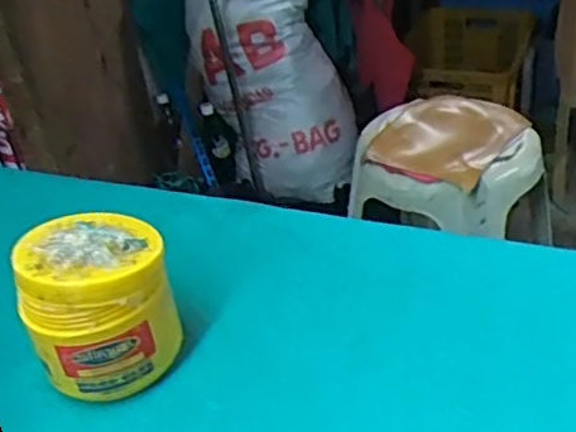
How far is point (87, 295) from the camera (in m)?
0.46
